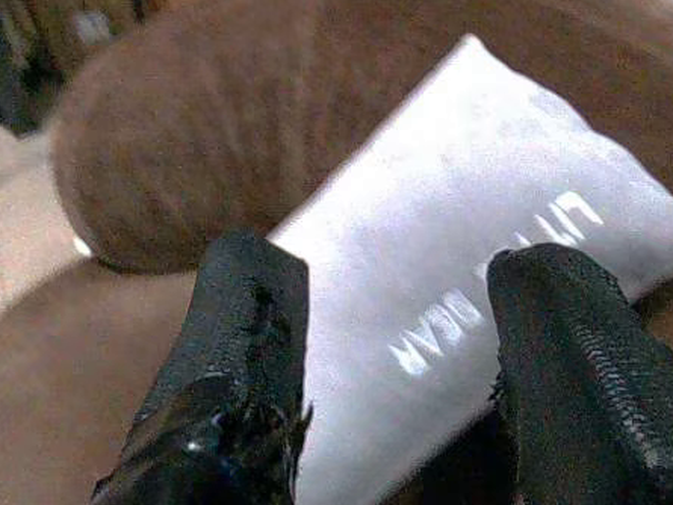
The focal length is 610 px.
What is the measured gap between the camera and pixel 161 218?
0.743m

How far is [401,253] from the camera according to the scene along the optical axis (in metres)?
0.404

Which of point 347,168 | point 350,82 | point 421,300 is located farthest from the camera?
point 350,82

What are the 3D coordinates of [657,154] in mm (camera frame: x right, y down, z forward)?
(219, -67, 412)

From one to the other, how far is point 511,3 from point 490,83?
14.4cm

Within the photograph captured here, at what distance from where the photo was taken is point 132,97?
0.690 metres

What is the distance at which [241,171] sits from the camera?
2.355 ft

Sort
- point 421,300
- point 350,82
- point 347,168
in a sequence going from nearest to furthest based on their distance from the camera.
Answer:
point 421,300, point 347,168, point 350,82

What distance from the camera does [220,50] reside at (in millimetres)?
682

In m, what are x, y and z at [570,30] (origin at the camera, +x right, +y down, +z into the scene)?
(0.193, -0.182, 0.491)

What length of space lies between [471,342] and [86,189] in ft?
1.715

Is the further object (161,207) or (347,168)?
(161,207)

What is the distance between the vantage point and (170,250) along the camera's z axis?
0.767 m

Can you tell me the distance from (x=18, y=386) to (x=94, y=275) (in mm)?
188

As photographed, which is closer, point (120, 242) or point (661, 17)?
point (661, 17)

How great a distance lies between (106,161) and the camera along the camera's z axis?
0.707 metres

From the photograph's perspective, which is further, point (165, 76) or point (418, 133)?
point (165, 76)

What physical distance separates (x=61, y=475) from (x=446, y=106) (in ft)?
1.492

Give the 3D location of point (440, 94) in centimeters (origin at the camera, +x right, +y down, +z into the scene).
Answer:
(8.1, -12.2, 46.7)

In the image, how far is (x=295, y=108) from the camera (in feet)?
2.210

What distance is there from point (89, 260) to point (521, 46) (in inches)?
24.04

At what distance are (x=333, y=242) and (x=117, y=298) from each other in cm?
40.3

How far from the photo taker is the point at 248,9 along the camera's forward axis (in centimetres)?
68.3
